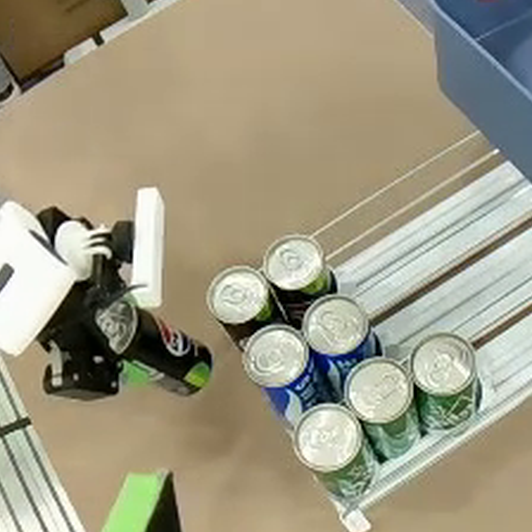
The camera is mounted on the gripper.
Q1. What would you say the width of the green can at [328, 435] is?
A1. 4.6 cm.

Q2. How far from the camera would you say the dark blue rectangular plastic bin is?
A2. 66.2 cm.

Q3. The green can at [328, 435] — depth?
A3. 62.9 cm.

